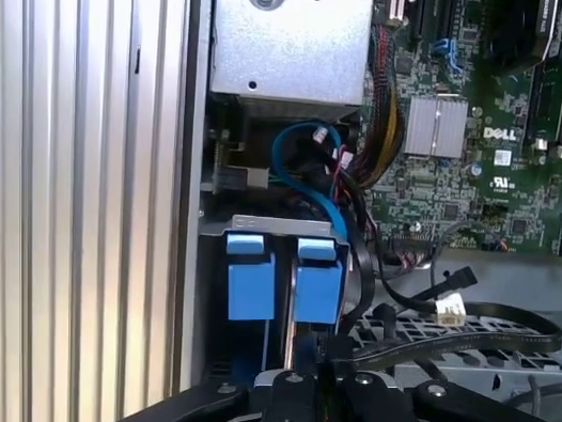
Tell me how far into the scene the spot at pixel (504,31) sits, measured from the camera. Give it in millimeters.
~273 millimeters

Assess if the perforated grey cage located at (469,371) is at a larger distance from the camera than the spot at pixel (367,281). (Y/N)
Y

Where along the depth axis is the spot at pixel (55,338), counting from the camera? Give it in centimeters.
~35 centimeters

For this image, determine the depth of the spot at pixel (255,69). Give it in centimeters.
~17 centimeters

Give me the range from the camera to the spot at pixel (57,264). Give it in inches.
~13 inches

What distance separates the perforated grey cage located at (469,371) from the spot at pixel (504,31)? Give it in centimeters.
~22 centimeters

